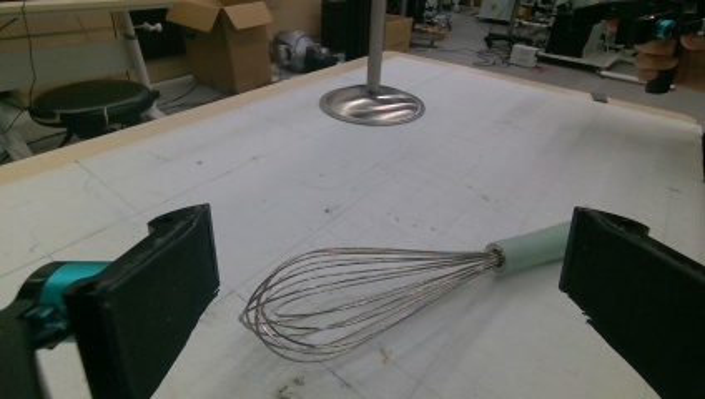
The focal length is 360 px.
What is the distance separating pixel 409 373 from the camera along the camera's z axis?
7.79 inches

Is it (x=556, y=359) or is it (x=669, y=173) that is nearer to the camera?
(x=556, y=359)

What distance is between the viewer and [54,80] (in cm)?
162.8

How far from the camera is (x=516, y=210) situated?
324mm

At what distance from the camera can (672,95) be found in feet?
8.37

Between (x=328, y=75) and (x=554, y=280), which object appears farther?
(x=328, y=75)

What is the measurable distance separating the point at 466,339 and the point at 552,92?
21.27 inches

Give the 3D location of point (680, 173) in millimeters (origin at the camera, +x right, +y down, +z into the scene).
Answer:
(358, -28, 390)

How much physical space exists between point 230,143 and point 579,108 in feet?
1.66

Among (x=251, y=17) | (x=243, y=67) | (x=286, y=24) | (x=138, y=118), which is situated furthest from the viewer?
(x=286, y=24)

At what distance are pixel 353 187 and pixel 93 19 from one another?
2.09 meters

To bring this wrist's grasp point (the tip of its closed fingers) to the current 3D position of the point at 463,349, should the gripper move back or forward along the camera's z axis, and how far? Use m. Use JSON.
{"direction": "forward", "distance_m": 0.097}

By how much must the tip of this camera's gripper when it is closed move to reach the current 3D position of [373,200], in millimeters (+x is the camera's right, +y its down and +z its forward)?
(9, -7, 215)

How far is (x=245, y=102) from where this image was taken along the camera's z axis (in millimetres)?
514

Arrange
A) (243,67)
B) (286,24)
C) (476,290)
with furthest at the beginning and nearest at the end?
(286,24), (243,67), (476,290)

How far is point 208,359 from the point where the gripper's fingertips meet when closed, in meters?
0.15

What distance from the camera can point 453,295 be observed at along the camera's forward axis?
9.58 inches

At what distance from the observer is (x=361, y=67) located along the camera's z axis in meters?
0.67

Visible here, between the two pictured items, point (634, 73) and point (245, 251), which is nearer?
point (245, 251)

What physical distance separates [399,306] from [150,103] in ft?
3.83

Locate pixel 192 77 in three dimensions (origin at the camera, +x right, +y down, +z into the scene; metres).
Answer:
(-1.127, -0.858, 2.522)

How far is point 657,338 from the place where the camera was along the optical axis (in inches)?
2.60

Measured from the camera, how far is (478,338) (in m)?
0.22

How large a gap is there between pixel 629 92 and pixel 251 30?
105.14 inches

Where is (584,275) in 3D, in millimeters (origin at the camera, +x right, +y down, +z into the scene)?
(55, 18, 85)

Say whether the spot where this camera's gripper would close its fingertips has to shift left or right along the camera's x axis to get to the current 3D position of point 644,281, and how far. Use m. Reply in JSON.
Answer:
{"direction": "right", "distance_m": 0.047}

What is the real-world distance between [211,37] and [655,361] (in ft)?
7.94
